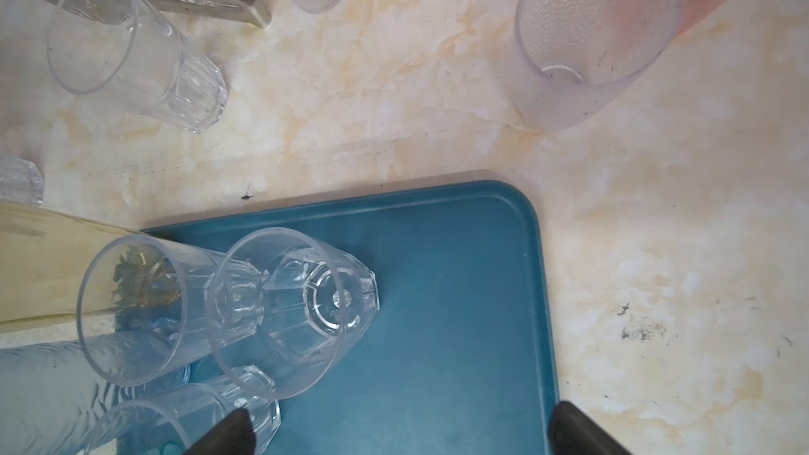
To line up with the frosted tumbler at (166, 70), the gripper should sidestep left.
To reach the tray at (409, 444), the frosted tumbler would have to move horizontally in the image, toward the right.
In image terms, the vertical direction the tray at (409, 444) must move to reach the frosted tumbler is up.
